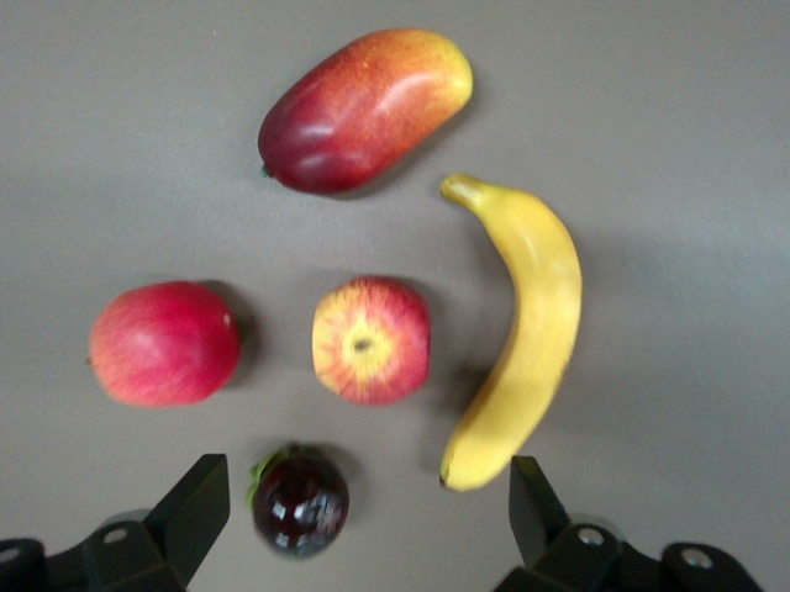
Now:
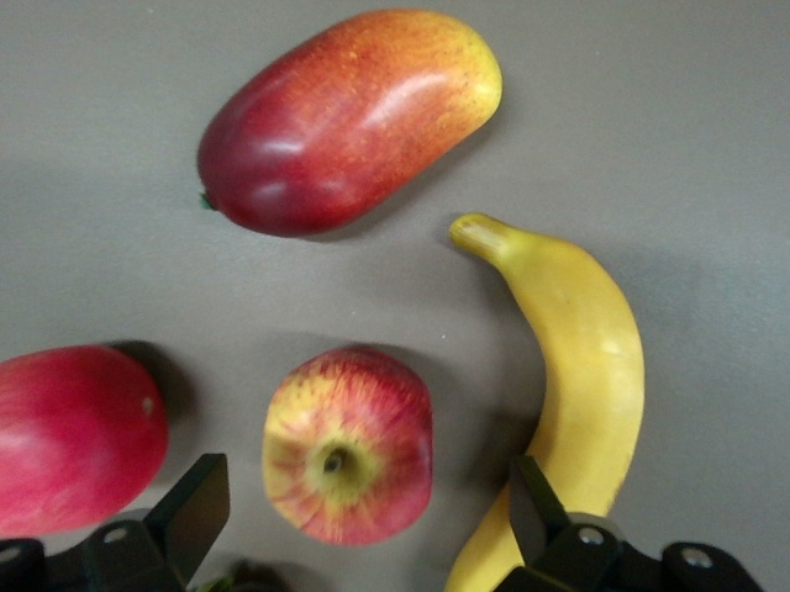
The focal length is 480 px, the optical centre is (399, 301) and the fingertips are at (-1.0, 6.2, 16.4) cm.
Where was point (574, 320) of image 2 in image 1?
[531, 248]
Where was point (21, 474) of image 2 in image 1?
[153, 359]
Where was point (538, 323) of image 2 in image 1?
[505, 252]
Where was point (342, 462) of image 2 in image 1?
[366, 344]
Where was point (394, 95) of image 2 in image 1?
[395, 91]
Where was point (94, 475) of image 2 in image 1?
[197, 362]
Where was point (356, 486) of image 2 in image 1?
[376, 361]
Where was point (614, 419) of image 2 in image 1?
[559, 318]
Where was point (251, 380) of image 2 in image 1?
[297, 305]
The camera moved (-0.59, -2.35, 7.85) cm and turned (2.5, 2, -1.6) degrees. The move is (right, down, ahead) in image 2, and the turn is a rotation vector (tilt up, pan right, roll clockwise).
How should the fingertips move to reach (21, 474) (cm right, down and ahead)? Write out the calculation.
Match in image 1: (153, 359)
Lens distortion: small
Corrected for the turn = (153, 359) rotated by (-2.5, -2, 1.6) degrees = (128, 374)
Disparity in x = 128 - 21 = 107 px
Pixels from centre = 128 - 399 = -271 px
Depth = (focal length * move right - pixels from centre * move ahead) / disparity = (480 * (-0.59) - (-271) * 7.85) / 107 = (-283.2 - (-2127.35)) / 107 = 1844.15 / 107 = 17.2 cm
Right of the camera: about -13.7 cm
Down from the camera: about 6.3 cm
From the fingertips = (right, down, depth) - fingertips = (-13.7, 6.3, 17.2) - (-1.0, 6.2, 16.4) = (-12.7, 0.1, 0.8) cm
Is that point where the fingertips would close? no
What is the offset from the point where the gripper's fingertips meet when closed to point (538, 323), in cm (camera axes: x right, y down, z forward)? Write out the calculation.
Match in image 1: (505, 252)
Lens distortion: small
Corrected for the turn = (505, 252) rotated by (-2.5, -2, 1.6) degrees = (488, 276)
Disparity in x = 488 - 538 = -50 px
Pixels from centre = 488 - 399 = 89 px
Depth = (focal length * move right - pixels from centre * move ahead) / disparity = (480 * (-0.59) - 89 * 7.85) / (-50) = (-283.2 - 698.65) / (-50) = -981.85 / (-50) = 19.6 cm
Right of the camera = (x - centre x) * depth / focal length = (538 - 399) * 19.6 / 480 = 5.7 cm
Down from the camera = (y - centre y) * depth / focal length = (323 - 301) * 19.6 / 480 = 0.9 cm
From the fingertips = (right, down, depth) - fingertips = (5.7, 0.9, 19.6) - (-1.0, 6.2, 16.4) = (6.7, -5.3, 3.2) cm
Is that point where the fingertips would close? no
